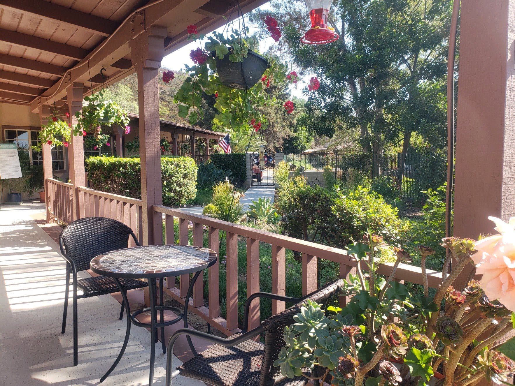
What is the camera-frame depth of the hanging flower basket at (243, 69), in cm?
218.0
